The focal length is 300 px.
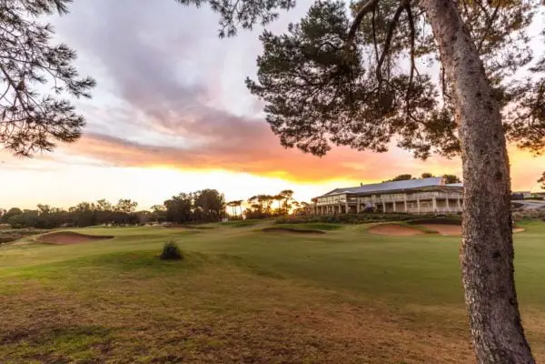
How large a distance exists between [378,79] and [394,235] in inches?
715

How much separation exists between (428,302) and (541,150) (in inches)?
272

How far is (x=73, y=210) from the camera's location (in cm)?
7044

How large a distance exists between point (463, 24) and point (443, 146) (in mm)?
7603

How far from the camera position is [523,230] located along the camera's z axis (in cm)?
2603

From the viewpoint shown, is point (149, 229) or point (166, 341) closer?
point (166, 341)

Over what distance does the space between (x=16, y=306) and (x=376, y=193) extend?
57.2 metres

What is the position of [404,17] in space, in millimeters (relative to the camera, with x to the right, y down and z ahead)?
(3916, -4858, 8789)

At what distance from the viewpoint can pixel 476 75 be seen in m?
3.19

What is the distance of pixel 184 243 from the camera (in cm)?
1714

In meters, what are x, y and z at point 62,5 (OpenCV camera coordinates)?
(-4.13, -3.45, 5.82)

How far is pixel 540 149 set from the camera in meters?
9.44

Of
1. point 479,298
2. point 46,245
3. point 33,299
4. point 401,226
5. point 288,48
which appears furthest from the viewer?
point 401,226

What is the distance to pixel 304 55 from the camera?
7629 mm

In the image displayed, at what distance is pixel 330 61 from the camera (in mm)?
7555

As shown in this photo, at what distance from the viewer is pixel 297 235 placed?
2306 cm

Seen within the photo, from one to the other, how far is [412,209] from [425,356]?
50.3 meters

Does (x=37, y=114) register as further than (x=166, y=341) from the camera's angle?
Yes

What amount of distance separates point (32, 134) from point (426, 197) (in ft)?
167

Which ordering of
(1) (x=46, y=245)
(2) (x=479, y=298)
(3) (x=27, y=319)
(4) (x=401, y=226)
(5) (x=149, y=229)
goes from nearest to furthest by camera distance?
(2) (x=479, y=298) < (3) (x=27, y=319) < (1) (x=46, y=245) < (4) (x=401, y=226) < (5) (x=149, y=229)

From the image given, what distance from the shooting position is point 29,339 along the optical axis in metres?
3.76

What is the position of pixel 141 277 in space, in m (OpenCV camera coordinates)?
(-3.39, 2.45, 7.66)

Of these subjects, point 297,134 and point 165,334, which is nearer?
point 165,334
